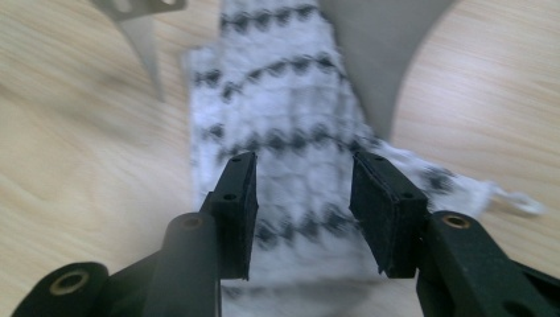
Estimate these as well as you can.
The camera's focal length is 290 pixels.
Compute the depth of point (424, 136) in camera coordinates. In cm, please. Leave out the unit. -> 16
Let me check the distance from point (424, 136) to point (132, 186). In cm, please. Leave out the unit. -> 16
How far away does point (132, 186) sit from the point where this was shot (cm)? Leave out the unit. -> 14
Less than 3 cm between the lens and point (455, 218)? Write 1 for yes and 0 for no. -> 0
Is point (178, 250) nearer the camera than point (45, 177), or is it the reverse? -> point (178, 250)
